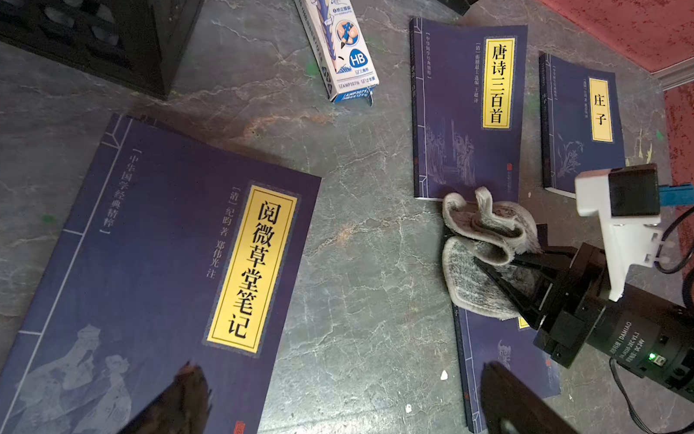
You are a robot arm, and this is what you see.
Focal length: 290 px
measured depth of the crumpled grey cloth @ (467, 265) ... 30.3 cm
more distant: the spot at pixel (506, 47) or the spot at pixel (215, 107) ... the spot at pixel (506, 47)
more distant of the spot at pixel (354, 333) / the spot at pixel (444, 175) ... the spot at pixel (444, 175)
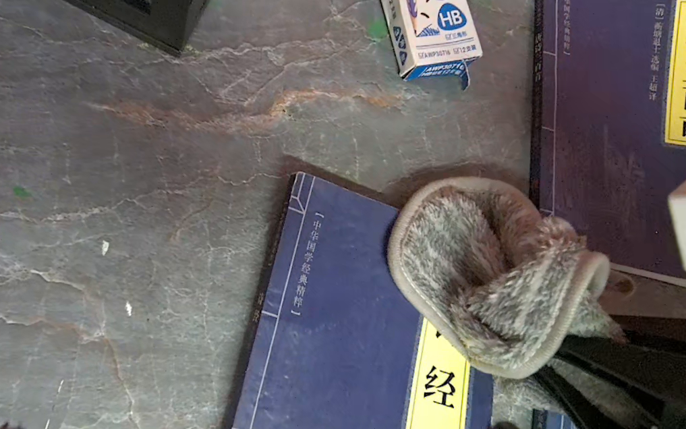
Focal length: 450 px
measured depth of the grey fluffy cloth @ (486, 274) ... 25.0 cm
more distant: the spot at pixel (166, 308) or the spot at pixel (301, 11) ... the spot at pixel (301, 11)
more distant of the spot at pixel (384, 166) / the spot at pixel (157, 311) ... the spot at pixel (384, 166)
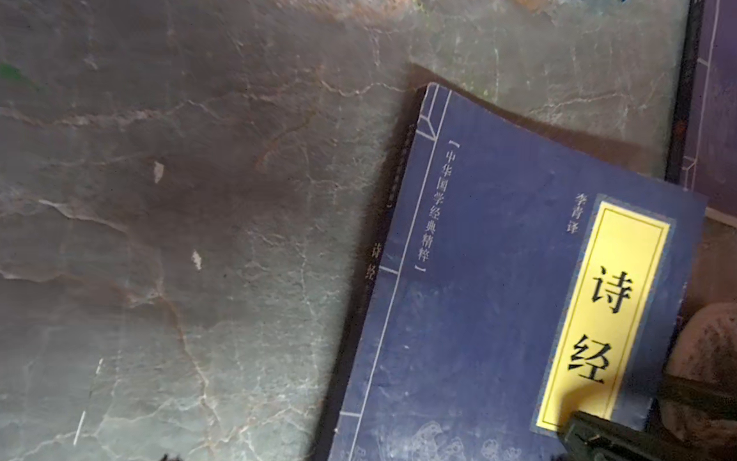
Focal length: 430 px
measured depth of the spot at pixel (229, 40) ... 14.7 cm
more distant: the spot at pixel (730, 79) or the spot at pixel (163, 325) ... the spot at pixel (730, 79)
more distant of the spot at pixel (428, 305) / the spot at pixel (135, 113) ... the spot at pixel (428, 305)
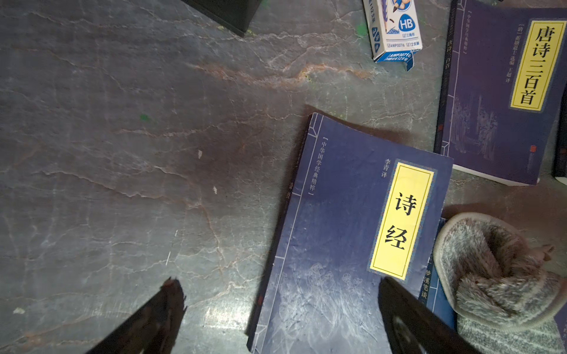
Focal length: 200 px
measured depth of the book @ (337, 245) ... 17.6 cm
more distant: the cloth @ (496, 276) or the spot at pixel (503, 29) ... the spot at pixel (503, 29)
